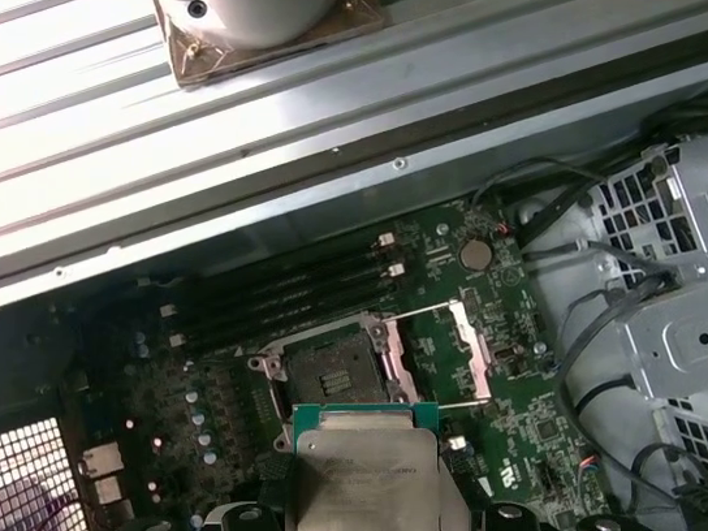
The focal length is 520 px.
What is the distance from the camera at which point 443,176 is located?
275mm

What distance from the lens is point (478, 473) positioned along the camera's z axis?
1.096 ft

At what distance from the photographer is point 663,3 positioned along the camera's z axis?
1.262ft

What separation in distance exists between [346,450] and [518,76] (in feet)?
1.045

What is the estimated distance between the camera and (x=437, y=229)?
0.349 m

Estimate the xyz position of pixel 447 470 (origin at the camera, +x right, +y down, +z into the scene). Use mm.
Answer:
(27, 59, 147)

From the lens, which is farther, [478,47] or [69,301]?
[478,47]

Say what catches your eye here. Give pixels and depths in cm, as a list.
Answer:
- cpu cover (445,352): 34.1 cm

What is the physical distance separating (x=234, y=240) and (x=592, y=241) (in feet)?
0.800

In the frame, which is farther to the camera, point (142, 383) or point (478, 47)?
point (478, 47)

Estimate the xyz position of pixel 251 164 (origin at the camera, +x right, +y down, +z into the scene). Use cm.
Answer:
(-7.4, -7.3, 37.6)

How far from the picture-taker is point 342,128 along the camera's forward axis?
37.6cm

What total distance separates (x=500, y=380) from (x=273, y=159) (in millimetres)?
220

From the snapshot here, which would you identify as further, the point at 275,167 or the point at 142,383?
the point at 142,383

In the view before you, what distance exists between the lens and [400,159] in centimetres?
20.0

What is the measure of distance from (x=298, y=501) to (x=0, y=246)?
33.6 cm

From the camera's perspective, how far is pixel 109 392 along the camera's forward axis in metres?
0.334

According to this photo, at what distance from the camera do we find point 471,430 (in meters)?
0.336
